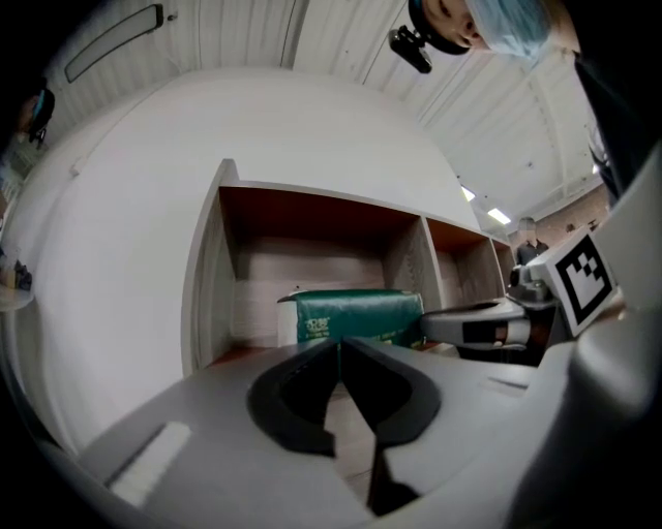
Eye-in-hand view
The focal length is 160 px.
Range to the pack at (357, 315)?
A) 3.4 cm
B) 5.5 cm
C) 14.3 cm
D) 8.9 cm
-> C)
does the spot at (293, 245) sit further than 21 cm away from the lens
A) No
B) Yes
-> B)
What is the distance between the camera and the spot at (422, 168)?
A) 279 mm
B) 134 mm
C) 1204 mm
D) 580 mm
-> D)
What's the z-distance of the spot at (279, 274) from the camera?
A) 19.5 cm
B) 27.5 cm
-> B)
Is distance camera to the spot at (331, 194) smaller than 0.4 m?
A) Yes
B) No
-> A)
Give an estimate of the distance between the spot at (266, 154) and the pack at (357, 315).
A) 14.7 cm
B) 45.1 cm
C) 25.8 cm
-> B)
